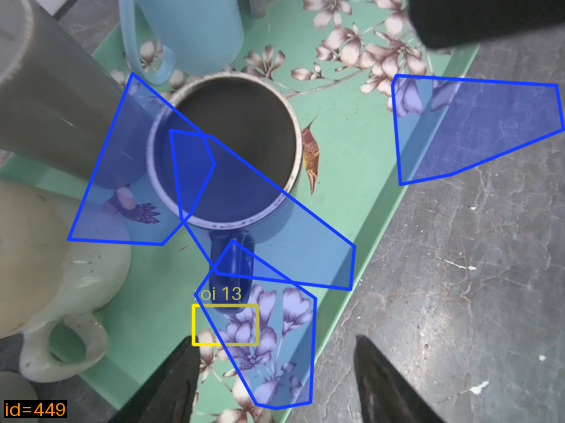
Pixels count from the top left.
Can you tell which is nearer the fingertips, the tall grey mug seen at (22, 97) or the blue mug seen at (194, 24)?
The tall grey mug
